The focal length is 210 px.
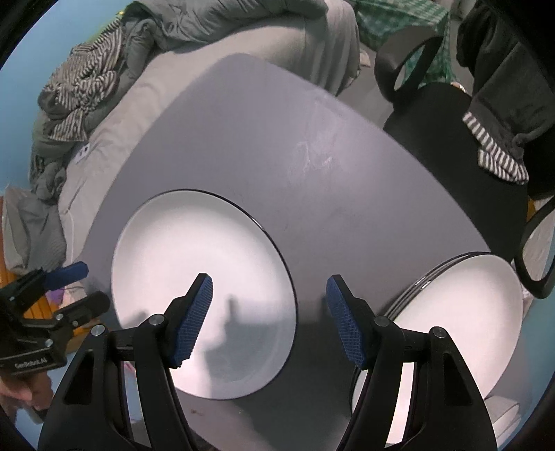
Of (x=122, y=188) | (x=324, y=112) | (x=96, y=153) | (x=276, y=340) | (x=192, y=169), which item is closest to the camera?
(x=276, y=340)

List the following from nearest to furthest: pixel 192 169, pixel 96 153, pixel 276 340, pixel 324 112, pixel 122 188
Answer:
pixel 276 340 < pixel 324 112 < pixel 192 169 < pixel 122 188 < pixel 96 153

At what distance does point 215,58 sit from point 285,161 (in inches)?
23.21

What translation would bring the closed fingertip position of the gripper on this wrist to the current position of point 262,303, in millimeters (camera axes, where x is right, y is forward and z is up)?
(-6, 16, -19)

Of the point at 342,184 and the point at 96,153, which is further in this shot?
the point at 96,153

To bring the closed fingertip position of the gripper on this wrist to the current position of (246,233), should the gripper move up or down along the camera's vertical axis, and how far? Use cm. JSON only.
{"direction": "up", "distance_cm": 3.1}

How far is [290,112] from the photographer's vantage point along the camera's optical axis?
6.44 inches

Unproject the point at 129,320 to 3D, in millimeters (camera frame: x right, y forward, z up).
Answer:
(-135, 159, -91)

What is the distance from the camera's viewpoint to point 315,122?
158 mm

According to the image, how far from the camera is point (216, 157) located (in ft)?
0.576

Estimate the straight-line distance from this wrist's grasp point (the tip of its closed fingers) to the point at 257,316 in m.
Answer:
0.036

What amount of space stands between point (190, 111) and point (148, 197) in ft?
0.322

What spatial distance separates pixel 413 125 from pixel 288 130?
0.361 meters

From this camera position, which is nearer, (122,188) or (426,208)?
(426,208)

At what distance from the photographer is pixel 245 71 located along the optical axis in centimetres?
17.8

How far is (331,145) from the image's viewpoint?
15.4 centimetres

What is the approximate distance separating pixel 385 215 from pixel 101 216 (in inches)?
11.95

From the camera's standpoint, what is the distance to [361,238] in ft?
0.476

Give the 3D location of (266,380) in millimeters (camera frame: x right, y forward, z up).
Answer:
(-2, 120, -107)

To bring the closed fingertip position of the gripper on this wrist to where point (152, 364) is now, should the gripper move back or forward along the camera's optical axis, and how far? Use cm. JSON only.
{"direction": "back", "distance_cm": 7.8}

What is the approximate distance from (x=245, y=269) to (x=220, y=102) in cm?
15.7

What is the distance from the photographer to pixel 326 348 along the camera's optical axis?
144 mm

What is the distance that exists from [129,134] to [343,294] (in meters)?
0.739

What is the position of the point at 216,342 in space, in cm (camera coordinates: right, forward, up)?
(-4.5, 15.8, -9.9)

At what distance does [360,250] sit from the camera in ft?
0.474

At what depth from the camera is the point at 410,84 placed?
0.340 m

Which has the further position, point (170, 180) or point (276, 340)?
point (170, 180)
